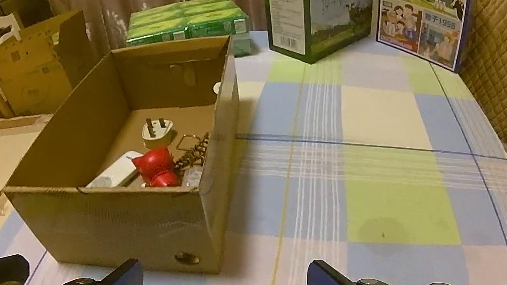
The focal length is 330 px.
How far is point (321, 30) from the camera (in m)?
0.602
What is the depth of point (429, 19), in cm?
55.1
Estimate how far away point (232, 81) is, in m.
0.447
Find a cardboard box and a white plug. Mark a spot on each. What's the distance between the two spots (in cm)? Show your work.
Cardboard box: at (171, 228), depth ≈ 28.0 cm
White plug: at (156, 133), depth ≈ 49.1 cm
Offset in the image plane ≈ 13.1 cm
Depth offset = 49.1 − 28.0 = 21.1 cm
Total distance = √(offset in the image plane² + depth offset²) = √(13.1² + 21.1²) = 24.8 cm
